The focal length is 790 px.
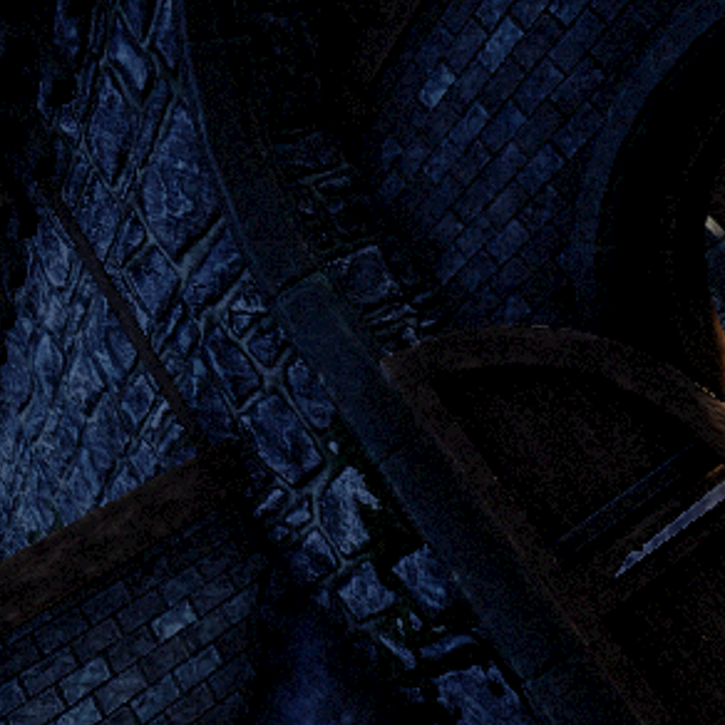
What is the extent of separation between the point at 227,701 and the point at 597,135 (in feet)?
15.5

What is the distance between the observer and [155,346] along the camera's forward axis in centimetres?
696

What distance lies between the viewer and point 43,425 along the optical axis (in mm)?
10016

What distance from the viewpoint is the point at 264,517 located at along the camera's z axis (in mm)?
6652

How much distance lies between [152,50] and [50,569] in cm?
371

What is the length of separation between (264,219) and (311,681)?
3.45 m

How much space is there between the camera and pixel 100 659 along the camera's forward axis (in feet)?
19.2

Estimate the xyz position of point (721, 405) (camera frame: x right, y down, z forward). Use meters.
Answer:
(1.79, 0.18, 4.37)

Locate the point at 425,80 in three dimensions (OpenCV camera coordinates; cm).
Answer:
(39, -183, 500)

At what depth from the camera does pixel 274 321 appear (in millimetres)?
5498

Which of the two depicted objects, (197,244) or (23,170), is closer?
(197,244)

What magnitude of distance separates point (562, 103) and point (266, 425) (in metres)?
3.13

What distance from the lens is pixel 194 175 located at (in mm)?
5512

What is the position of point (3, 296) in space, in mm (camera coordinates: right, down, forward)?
(-4443, -828, 9302)

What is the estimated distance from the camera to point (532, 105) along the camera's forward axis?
456 centimetres

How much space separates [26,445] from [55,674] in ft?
19.4

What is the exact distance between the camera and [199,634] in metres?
6.28

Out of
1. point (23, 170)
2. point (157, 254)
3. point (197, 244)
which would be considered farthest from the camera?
point (23, 170)

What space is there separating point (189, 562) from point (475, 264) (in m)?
3.29

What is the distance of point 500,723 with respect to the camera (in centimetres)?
540

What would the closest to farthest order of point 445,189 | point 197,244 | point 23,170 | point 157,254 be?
point 445,189
point 197,244
point 157,254
point 23,170

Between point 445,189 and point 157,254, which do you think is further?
point 157,254
